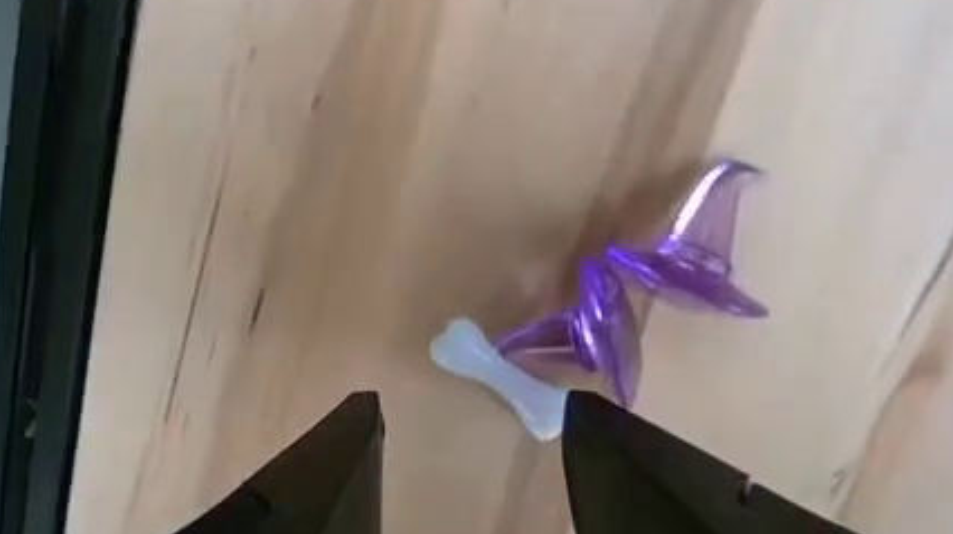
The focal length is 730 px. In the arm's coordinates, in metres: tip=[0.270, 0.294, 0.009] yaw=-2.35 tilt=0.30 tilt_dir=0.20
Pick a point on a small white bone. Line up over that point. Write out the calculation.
Small white bone: pixel (468, 356)
Spot straight below the gripper: (495, 394)
Gap right in the image: about -0.003 m
Gap up in the image: about 0.006 m
Image right, in the arm's axes = (cos(yaw), sin(yaw)) = (cos(-2.35), sin(-2.35)) = (-0.703, -0.711)
Image up, in the arm's axes = (-sin(yaw), cos(yaw)) = (0.711, -0.703)
Move = gap right * image right + gap up * image up = -0.003 * (-0.703, -0.711) + 0.006 * (0.711, -0.703) = (0.006, -0.002) m
Goal = tip + move = (0.270, 0.294) + (0.006, -0.002) = (0.276, 0.292) m
Length of the move = sqrt(0.006^2 + (-0.002)^2) = 0.006 m
Lined up before the move (within 0.02 m)? 0.006 < 0.02, so yes
